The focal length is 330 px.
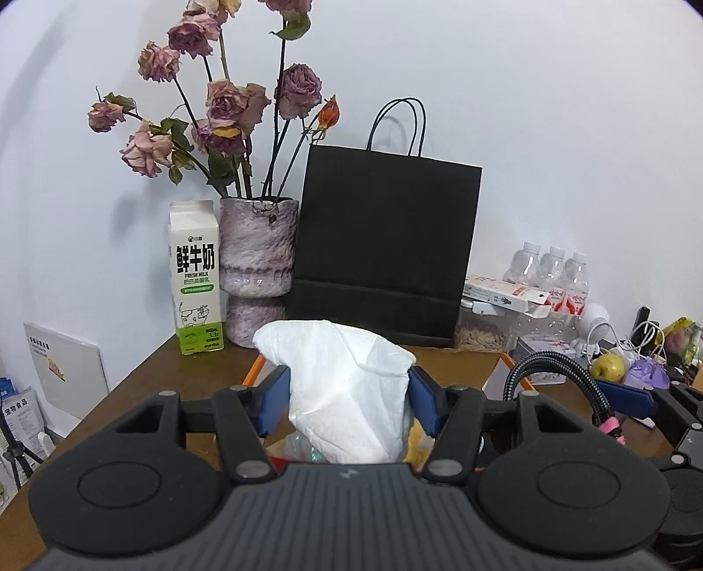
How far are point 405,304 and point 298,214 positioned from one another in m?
0.213

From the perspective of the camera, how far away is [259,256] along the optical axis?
1.538 ft

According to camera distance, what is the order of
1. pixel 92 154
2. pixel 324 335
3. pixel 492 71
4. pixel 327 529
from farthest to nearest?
pixel 92 154
pixel 492 71
pixel 324 335
pixel 327 529

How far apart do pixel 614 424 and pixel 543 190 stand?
1.717ft

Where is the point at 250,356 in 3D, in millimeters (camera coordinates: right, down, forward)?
(-162, 103, 506)

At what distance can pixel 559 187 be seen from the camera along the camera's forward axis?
0.528 m

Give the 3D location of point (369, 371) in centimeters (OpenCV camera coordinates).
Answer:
(0.9, 3.6, 14.7)

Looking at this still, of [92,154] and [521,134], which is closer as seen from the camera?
[521,134]

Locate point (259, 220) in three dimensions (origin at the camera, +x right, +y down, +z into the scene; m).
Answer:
(-0.131, -0.105, 0.455)

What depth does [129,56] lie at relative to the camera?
1.547ft

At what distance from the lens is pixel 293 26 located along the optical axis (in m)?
0.266

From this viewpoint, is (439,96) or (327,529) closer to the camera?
(327,529)

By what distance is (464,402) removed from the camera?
0.093 metres

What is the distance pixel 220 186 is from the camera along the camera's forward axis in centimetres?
45.6

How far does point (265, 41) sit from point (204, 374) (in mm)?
599

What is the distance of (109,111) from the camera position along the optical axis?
34.6 centimetres

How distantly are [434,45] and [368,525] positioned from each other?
0.668m

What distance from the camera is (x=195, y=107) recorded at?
51.3 centimetres

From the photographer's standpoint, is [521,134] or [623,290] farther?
[623,290]

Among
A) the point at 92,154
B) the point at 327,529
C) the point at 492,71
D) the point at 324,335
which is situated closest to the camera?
the point at 327,529

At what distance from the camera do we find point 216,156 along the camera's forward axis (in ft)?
1.429

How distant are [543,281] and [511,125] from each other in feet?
1.002

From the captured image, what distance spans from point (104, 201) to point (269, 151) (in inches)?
16.66
